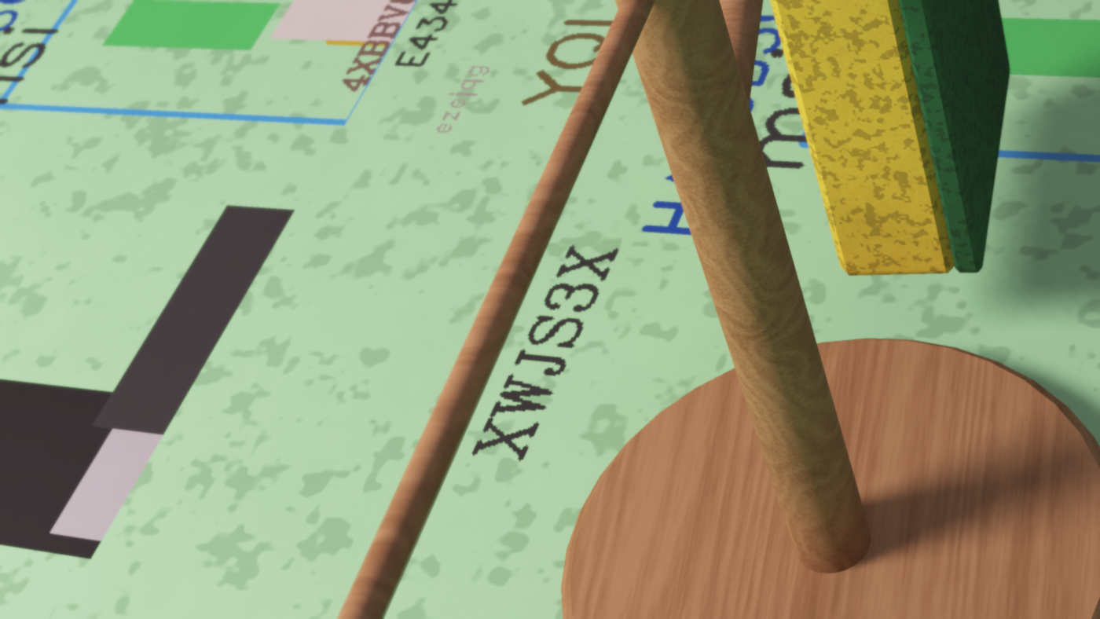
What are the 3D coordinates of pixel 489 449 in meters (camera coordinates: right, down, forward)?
(-0.015, 0.036, 0.561)

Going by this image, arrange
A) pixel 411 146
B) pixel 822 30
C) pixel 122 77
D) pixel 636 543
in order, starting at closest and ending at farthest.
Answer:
1. pixel 822 30
2. pixel 636 543
3. pixel 411 146
4. pixel 122 77

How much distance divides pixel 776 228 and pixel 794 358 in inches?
1.30

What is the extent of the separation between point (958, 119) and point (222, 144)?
10.62 inches

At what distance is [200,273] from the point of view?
64.0cm

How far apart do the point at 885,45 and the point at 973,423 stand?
9.4 cm

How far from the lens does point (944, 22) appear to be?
476mm

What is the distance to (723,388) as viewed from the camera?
0.534 meters

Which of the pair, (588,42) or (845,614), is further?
(588,42)

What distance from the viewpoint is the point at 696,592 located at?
49.4 centimetres

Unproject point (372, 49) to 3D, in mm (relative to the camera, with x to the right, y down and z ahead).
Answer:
(-56, -82, 693)

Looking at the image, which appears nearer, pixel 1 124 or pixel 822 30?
pixel 822 30

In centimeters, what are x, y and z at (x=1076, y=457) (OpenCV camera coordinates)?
(11.7, 3.3, 49.1)

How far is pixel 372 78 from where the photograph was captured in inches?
26.86

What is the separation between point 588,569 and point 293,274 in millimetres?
162

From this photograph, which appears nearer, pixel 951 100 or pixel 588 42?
pixel 951 100

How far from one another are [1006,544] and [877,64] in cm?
10.8

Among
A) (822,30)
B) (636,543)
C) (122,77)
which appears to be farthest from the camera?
(122,77)

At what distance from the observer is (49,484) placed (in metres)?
0.597

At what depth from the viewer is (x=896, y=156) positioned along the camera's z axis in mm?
492

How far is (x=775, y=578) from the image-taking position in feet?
1.610

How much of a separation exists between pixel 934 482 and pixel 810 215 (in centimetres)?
11.2

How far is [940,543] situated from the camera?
1.591 ft
